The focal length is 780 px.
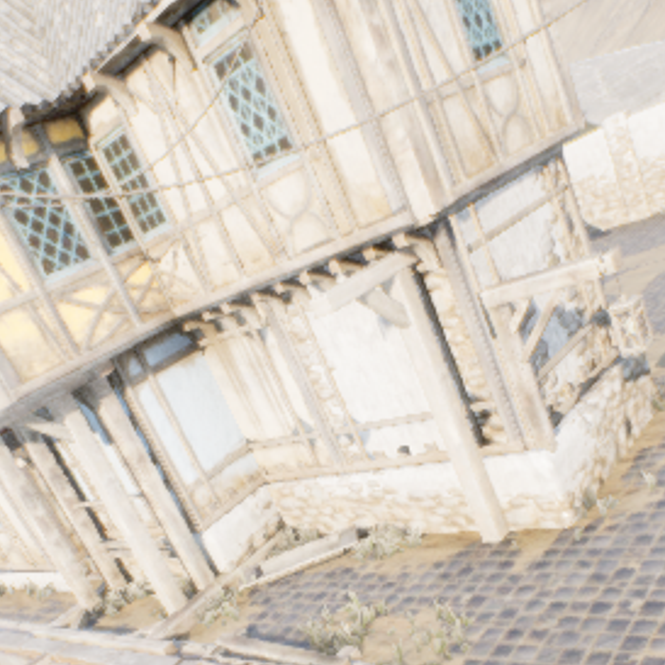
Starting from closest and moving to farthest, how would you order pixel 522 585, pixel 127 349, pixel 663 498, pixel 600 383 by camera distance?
1. pixel 522 585
2. pixel 663 498
3. pixel 600 383
4. pixel 127 349

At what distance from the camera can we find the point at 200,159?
10032mm

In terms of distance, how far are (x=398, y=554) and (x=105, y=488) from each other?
417 cm

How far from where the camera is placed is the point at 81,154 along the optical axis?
36.1ft

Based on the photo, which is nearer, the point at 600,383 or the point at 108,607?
the point at 600,383

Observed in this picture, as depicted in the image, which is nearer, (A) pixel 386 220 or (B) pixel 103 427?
(A) pixel 386 220

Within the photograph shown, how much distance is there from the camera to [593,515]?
923 cm

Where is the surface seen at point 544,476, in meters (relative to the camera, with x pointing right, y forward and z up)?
(2.51, 9.12, -1.75)

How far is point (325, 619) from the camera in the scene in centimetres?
938

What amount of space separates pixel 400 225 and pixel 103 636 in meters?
7.51

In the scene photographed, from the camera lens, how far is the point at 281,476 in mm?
12320

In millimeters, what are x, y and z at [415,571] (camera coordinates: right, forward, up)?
(1074, 9670, -3115)

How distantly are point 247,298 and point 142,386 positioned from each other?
200cm

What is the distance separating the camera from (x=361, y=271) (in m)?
8.85

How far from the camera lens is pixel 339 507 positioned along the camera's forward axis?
11517 mm

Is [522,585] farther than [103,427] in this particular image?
No

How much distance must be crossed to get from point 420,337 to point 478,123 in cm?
239

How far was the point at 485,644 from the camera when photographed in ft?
24.7

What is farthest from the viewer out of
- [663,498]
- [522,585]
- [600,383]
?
[600,383]

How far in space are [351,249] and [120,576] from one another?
25.2ft

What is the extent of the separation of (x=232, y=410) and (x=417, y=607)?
495cm

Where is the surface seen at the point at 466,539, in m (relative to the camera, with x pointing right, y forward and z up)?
(1.77, 9.96, -2.77)

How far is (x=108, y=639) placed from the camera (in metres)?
11.0
